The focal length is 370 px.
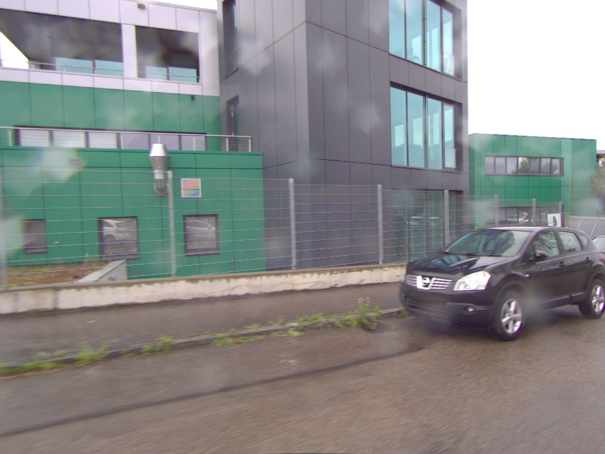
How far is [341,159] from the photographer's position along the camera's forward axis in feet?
43.2

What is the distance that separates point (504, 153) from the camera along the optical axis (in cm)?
3027

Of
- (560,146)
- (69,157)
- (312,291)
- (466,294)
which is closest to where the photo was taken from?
(466,294)

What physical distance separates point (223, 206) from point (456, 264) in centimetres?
1026

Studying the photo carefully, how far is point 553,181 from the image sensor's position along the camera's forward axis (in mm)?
31770

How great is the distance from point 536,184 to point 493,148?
5528 mm

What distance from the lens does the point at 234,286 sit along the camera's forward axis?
752 centimetres

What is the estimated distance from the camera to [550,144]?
3152 cm

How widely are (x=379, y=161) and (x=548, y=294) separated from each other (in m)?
9.26

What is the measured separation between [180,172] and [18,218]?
5.15 metres

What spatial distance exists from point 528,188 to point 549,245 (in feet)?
95.2

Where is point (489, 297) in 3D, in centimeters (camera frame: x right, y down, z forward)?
(256, 94, 502)

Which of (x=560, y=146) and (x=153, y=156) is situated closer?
(x=153, y=156)

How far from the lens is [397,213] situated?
9706 mm

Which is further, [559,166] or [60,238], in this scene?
[559,166]

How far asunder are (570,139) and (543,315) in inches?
1303

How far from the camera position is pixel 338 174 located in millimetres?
12849

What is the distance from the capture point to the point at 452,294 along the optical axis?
5242 mm

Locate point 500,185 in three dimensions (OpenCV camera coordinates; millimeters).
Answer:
(16259, -3223, 30055)

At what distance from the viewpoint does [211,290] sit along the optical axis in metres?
7.32

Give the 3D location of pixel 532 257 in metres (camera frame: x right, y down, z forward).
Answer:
(3.55, 0.45, 5.63)

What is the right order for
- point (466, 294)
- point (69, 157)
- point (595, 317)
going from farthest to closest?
point (69, 157) > point (595, 317) > point (466, 294)

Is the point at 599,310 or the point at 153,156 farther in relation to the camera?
the point at 153,156
